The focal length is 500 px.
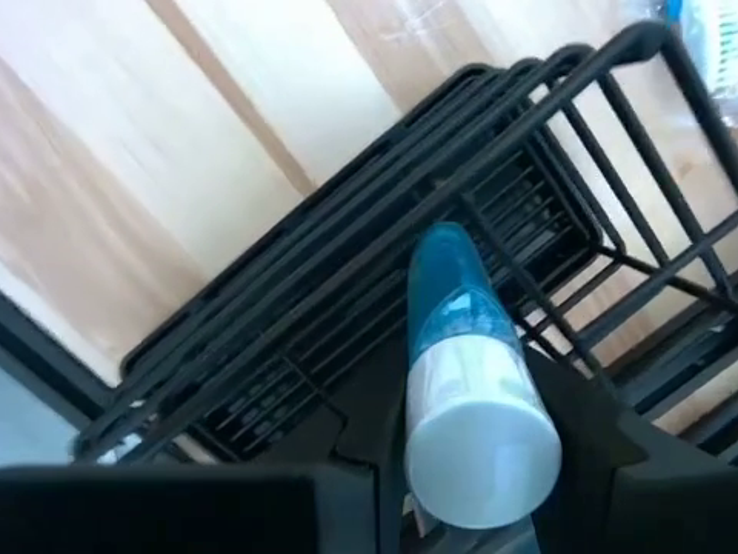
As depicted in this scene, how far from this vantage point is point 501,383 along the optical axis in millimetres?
70

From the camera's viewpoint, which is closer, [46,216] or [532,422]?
[532,422]

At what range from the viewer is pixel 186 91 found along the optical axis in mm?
161

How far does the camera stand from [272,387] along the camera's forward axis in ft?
0.604

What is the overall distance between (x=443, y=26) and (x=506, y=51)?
0.076 ft

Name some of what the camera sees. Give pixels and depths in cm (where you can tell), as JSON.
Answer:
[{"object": "toothbrushing station", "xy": [335, 216]}, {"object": "toothpaste tube", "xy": [457, 354], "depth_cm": 7.8}, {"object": "wrapped toothbrush", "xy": [717, 56], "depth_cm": 15.1}]

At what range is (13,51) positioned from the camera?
0.508ft

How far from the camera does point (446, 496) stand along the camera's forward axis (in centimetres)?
7.0

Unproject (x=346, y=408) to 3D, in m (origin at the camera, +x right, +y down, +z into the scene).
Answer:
(-0.003, 0.019, 0.075)

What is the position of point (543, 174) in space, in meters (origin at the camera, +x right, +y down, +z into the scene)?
(0.060, -0.035, 0.166)

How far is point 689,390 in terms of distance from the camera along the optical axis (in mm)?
188

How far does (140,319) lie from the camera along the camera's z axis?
181mm

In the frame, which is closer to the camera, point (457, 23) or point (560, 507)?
point (560, 507)

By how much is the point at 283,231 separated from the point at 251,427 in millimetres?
73

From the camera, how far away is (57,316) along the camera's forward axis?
0.179m

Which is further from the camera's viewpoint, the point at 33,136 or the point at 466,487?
the point at 33,136

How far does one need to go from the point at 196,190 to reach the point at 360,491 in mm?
140

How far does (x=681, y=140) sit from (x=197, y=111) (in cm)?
17.3
